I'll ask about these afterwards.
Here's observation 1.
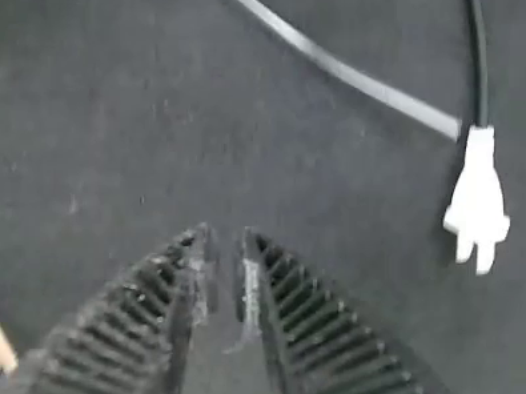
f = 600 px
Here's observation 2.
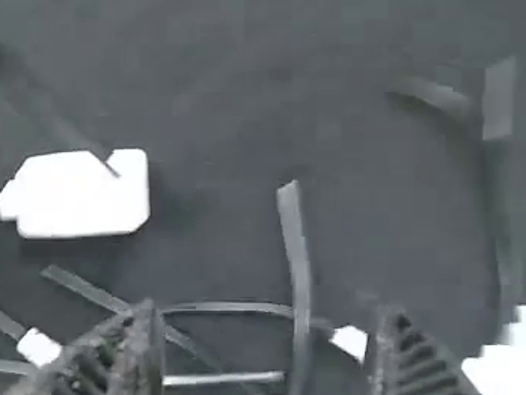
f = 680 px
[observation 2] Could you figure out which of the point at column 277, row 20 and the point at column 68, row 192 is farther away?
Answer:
Looks like the point at column 277, row 20.
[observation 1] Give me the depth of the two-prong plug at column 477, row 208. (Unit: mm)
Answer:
Maybe 240 mm.
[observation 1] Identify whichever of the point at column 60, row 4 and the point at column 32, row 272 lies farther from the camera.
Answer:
Probably the point at column 32, row 272.
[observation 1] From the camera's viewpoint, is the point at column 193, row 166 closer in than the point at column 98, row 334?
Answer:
No.
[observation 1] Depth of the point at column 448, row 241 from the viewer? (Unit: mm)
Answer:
It's 254 mm away.
